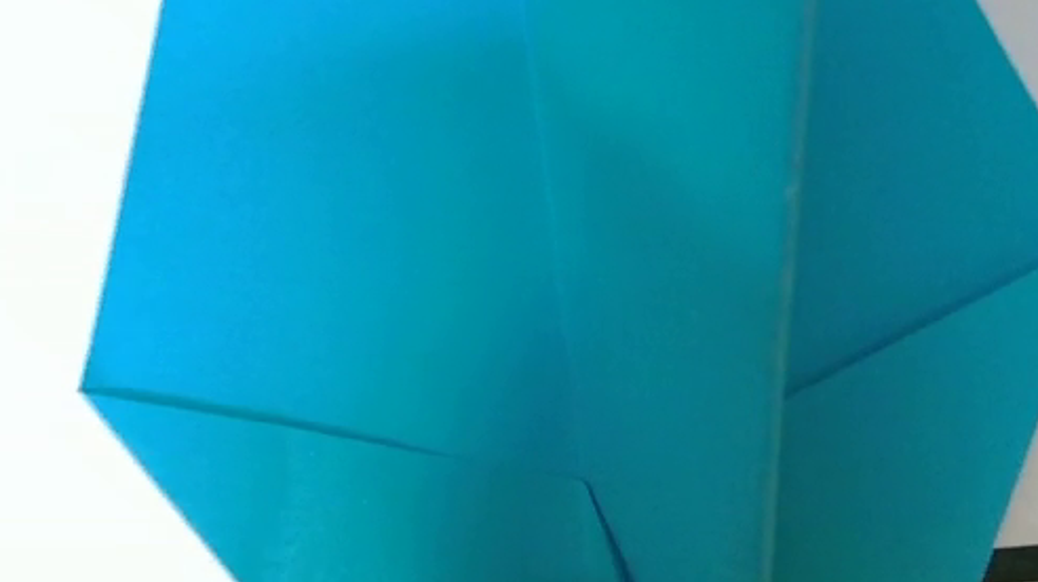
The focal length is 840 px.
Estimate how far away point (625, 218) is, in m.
0.079
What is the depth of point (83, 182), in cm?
10.2
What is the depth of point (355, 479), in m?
0.093
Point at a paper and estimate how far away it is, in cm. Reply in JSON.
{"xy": [606, 251], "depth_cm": 8.1}
